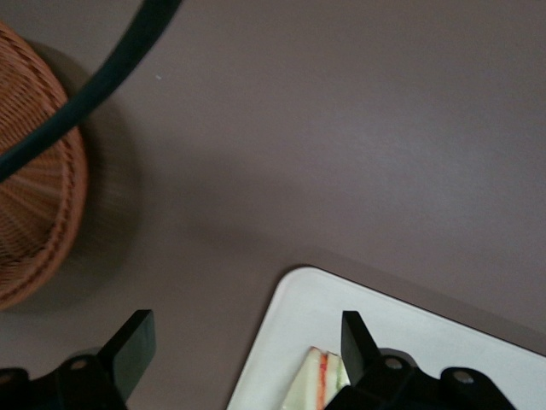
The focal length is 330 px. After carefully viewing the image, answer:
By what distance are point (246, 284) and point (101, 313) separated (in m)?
0.170

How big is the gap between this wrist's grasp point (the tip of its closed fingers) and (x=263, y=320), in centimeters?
21.3

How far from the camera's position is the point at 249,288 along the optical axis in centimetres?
36.0

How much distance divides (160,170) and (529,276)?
39.9 cm

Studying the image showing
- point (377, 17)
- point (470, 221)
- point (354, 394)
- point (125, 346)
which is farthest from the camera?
point (470, 221)

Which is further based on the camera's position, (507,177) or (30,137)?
(507,177)

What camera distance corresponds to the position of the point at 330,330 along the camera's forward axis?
0.358m

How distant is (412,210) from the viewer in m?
0.338

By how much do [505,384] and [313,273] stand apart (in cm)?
24.3

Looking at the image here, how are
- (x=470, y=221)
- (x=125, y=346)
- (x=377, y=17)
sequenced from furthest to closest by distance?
(x=470, y=221) → (x=377, y=17) → (x=125, y=346)

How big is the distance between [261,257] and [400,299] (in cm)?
15.5

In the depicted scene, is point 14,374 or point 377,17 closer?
point 14,374

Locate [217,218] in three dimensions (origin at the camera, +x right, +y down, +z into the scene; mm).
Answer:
(-62, 9, 350)

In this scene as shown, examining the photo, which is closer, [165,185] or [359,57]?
[359,57]

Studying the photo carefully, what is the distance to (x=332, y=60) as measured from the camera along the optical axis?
321 millimetres

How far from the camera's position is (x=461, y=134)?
324 mm

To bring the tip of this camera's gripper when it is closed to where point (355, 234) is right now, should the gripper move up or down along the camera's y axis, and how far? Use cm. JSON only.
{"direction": "up", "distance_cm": 2.6}

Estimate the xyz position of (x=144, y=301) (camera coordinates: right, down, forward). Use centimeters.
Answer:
(-14.6, 10.3, 36.9)

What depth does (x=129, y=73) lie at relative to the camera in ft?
0.397

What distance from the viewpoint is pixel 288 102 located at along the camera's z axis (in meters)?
0.329

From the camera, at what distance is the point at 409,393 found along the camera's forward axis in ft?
0.320

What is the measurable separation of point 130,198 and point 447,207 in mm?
330

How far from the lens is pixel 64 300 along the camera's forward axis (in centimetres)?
37.4

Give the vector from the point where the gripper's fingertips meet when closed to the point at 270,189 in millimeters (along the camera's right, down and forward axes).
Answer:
(7, -73, 179)

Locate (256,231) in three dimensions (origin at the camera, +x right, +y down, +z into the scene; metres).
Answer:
(-0.020, 0.023, 0.350)

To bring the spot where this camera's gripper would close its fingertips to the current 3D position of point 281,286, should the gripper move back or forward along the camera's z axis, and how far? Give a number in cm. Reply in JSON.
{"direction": "forward", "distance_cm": 18.6}

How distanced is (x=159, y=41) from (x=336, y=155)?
0.209 metres
